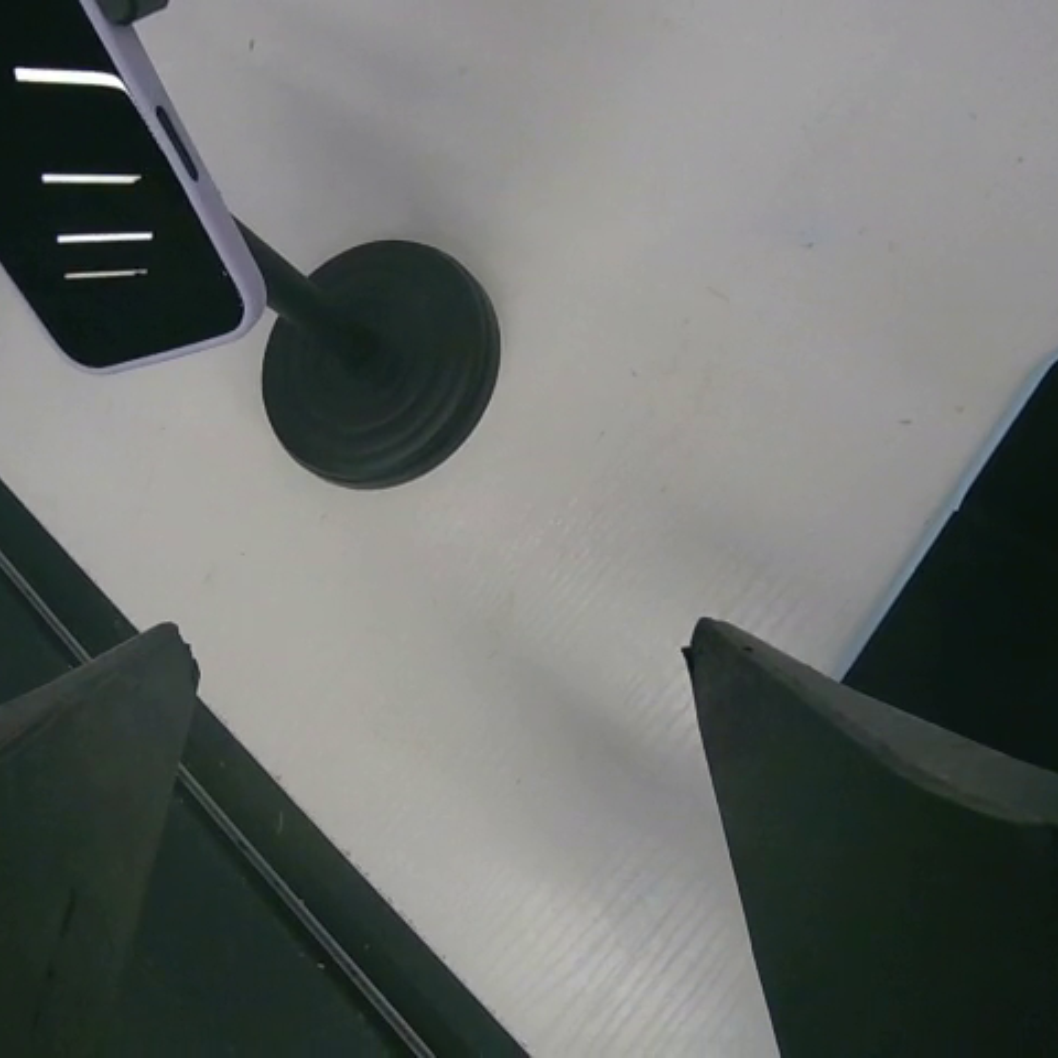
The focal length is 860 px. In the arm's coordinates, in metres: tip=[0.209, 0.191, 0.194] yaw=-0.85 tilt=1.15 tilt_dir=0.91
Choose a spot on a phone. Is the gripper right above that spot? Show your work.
Phone: at (34, 104)
Going straight down, the gripper lands at: (641, 695)
Offset right in the image ≈ -0.109 m
Offset up in the image ≈ 0.140 m
Image right, in the arm's axes = (cos(yaw), sin(yaw)) = (cos(-0.85), sin(-0.85)) = (0.660, -0.751)
Image up, in the arm's axes = (-sin(yaw), cos(yaw)) = (0.751, 0.660)
Move = offset right * image right + offset up * image up = -0.109 * (0.660, -0.751) + 0.140 * (0.751, 0.660) = (0.033, 0.174) m
Goal = tip + move = (0.209, 0.191) + (0.033, 0.174) = (0.242, 0.365) m
Length of the move = sqrt(0.033^2 + 0.174^2) = 0.177 m
Lined up (within 0.02 m)? 0.177 >= 0.02, so no
